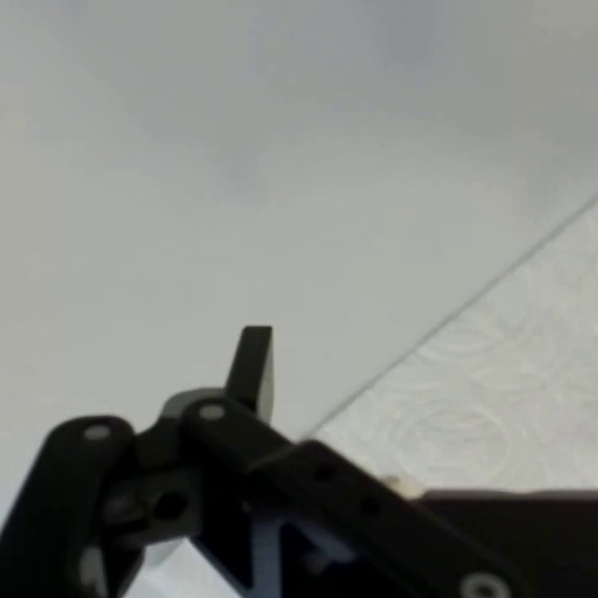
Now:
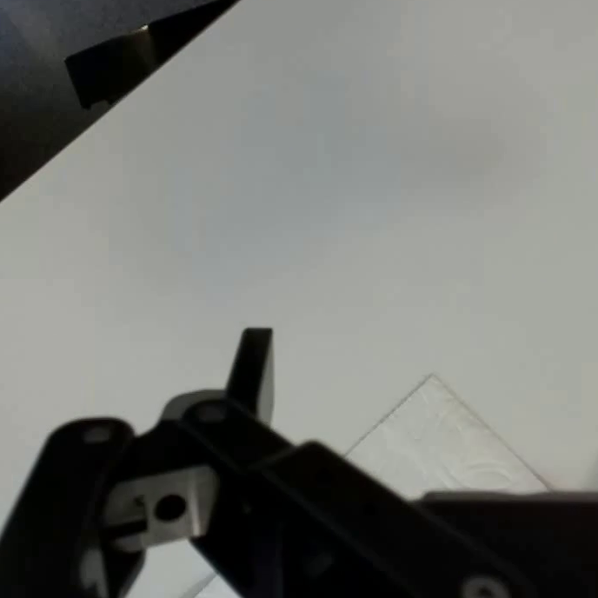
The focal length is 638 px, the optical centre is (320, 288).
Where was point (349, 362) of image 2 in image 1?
[468, 190]
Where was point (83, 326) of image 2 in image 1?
[80, 148]
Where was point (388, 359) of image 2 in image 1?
[527, 183]
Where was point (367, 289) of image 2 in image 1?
[502, 75]
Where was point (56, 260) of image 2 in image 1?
[23, 48]
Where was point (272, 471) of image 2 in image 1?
on the gripper
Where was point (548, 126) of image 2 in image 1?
out of view
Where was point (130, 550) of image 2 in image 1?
on the gripper
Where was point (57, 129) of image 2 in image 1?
out of view
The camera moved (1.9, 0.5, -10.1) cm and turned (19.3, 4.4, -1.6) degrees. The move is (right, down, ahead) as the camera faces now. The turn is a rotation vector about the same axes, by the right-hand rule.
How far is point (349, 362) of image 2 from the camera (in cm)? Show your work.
Match in image 1: (468, 190)
Lens distortion: small
With the camera's turn undone = (468, 190) rotated by (-19.3, -4.4, 1.6) degrees = (417, 410)
Shift in x = 417 - 349 = 68 px
Pixels from centre = 417 - 320 = 97 px
Depth = (focal length * move right - pixels from centre * move ahead) / shift = (638 * 1.9 - 97 * (-10.1)) / 68 = (1212.2 - (-979.7)) / 68 = 2191.9 / 68 = 32.2 cm
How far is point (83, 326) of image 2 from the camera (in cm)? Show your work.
Match in image 1: (80, 148)
Lens distortion: small
With the camera's turn undone = (80, 148) rotated by (-19.3, -4.4, 1.6) degrees = (28, 357)
Shift in x = 28 - 83 = -55 px
Pixels from centre = 28 - 320 = -292 px
Depth = (focal length * move right - pixels from centre * move ahead) / shift = (638 * 1.9 - (-292) * (-10.1)) / (-55) = (1212.2 - 2949.2) / (-55) = -1737 / (-55) = 31.6 cm
